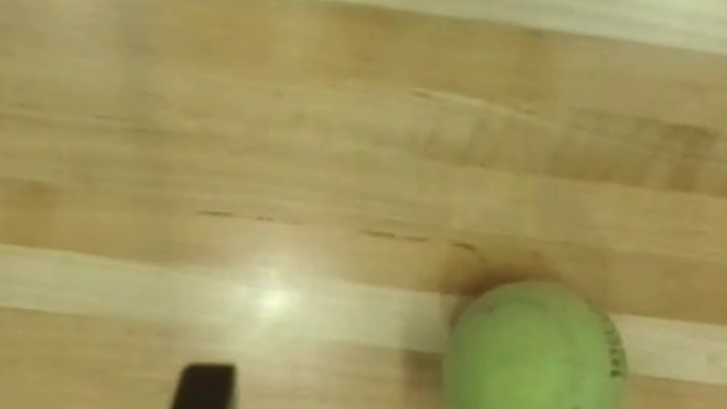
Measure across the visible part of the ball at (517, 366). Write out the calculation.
True size ≈ 6.4 cm
Edge pixels: (442, 355), (624, 383)
Size in the image = √((624 − 442)² + (383 − 355)²) = 184 px
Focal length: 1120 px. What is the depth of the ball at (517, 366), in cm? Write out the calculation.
Depth = focal length × true size / size in the image = 1120 × 6.4 / 184 = 39.0 cm
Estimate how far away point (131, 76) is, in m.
0.384
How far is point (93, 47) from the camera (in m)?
0.379
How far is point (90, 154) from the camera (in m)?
0.395
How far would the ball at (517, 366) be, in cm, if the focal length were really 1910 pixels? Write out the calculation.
Depth = focal length × true size / size in the image = 1910 × 6.4 / 184 = 66.4 cm
